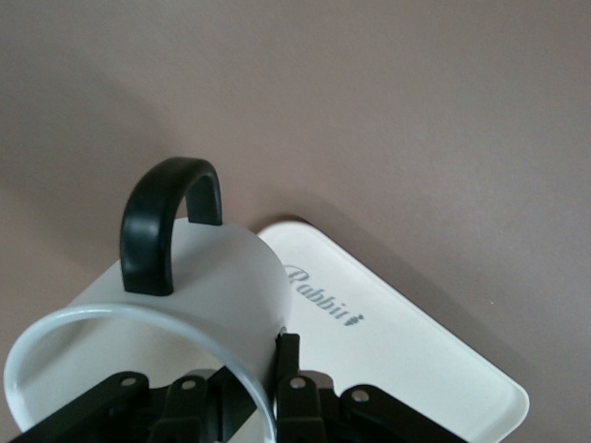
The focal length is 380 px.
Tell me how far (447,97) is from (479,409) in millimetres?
286

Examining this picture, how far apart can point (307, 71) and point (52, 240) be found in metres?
0.226

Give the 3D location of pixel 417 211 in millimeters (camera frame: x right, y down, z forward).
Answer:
(94, -8, 289)

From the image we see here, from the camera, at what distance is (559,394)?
351 millimetres

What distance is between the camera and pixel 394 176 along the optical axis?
28.0 cm

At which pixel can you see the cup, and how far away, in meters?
(192,309), 0.118 meters

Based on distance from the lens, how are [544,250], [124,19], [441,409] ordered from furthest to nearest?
[441,409], [544,250], [124,19]

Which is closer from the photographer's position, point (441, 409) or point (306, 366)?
point (306, 366)

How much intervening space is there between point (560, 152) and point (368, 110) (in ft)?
0.497

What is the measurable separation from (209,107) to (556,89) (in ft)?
0.808

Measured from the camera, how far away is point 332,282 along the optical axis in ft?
0.984

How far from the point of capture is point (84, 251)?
0.285m

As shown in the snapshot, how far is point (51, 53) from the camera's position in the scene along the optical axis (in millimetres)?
244

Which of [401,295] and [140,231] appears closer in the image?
[140,231]

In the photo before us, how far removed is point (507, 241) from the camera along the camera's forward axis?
0.985 feet

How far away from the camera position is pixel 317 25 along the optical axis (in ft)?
0.811

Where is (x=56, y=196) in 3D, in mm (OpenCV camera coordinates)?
(-174, -18, 272)

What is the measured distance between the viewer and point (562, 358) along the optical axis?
0.338m
